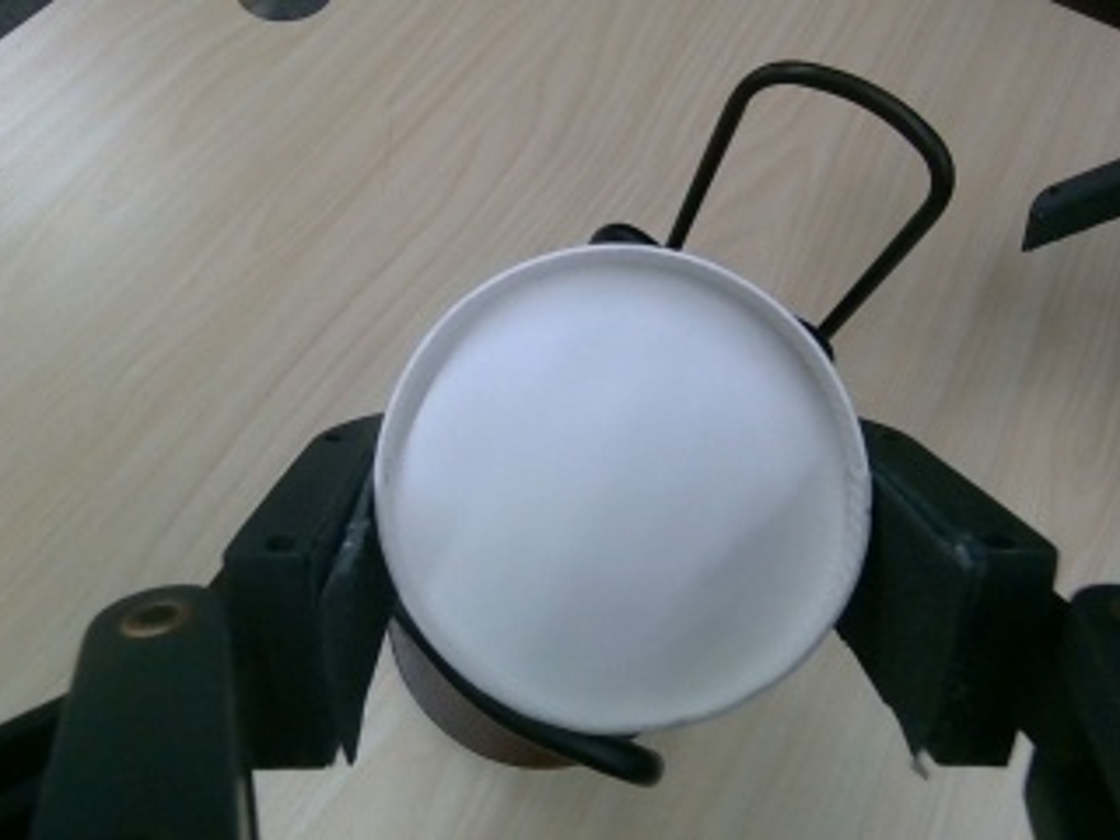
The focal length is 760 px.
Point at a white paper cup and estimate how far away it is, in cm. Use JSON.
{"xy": [621, 481], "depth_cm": 8.4}
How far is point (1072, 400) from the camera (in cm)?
32.3
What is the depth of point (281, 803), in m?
0.243
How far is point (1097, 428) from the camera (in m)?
0.318
